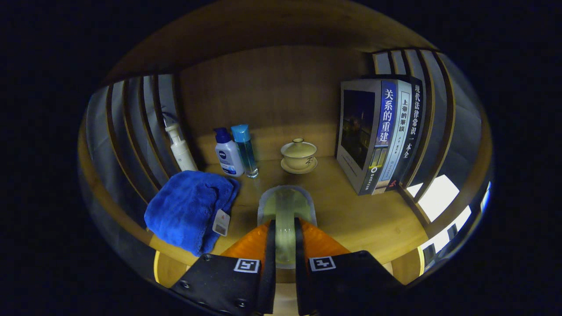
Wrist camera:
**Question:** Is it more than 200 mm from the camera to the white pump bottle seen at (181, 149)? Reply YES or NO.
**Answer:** YES.

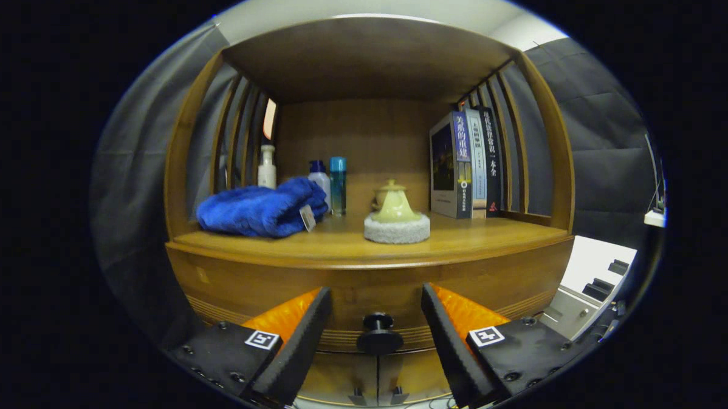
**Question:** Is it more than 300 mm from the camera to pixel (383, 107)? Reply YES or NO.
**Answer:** YES.

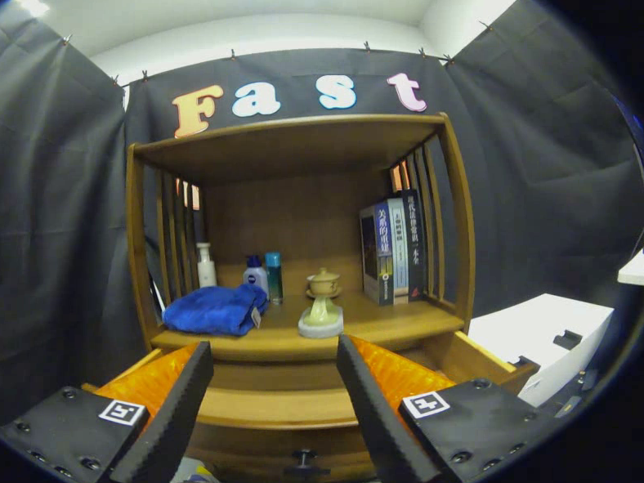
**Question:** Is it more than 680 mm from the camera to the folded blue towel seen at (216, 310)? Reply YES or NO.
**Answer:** NO.

